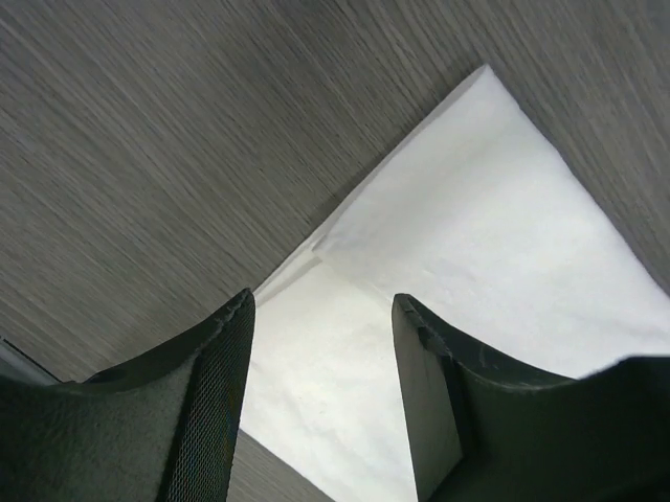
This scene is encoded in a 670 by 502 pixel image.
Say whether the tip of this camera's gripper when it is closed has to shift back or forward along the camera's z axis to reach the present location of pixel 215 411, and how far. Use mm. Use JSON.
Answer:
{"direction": "back", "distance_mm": 53}

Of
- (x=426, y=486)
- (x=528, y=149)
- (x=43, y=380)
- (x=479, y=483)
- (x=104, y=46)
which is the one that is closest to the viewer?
(x=479, y=483)

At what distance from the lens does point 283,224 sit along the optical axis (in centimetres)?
21.7

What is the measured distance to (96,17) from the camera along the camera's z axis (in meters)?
0.182

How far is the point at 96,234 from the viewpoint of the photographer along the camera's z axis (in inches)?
8.45

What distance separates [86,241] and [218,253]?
69 mm

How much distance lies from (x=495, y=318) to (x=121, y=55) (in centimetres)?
23.6

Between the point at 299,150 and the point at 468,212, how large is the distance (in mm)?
94

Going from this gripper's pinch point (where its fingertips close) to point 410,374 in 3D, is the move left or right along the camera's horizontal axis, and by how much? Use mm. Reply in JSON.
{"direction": "right", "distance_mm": 25}

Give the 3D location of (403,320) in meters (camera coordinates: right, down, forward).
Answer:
(0.021, 0.021, 0.130)

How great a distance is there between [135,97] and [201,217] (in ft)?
0.209

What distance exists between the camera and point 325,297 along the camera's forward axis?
9.07 inches

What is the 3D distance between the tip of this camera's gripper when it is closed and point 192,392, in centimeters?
7.4

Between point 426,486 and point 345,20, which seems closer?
point 426,486

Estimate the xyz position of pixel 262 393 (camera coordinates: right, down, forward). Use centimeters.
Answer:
(-4.5, 8.6, 25.1)

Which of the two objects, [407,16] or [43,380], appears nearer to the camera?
[407,16]

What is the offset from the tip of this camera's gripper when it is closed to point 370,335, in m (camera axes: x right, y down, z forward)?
(0.023, 0.029, 0.090)

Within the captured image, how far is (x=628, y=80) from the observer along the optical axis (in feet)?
0.651

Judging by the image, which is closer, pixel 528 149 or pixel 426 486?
pixel 426 486

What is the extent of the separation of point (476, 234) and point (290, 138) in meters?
0.110

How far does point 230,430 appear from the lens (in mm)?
112

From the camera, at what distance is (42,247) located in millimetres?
216

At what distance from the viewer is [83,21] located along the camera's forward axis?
0.182 metres

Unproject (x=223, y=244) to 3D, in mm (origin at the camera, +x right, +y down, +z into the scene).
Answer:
(-60, -5, 219)

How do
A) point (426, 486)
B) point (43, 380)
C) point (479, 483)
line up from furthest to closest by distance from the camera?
1. point (43, 380)
2. point (426, 486)
3. point (479, 483)

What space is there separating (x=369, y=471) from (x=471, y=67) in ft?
0.827

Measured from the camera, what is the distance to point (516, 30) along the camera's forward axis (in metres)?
0.190
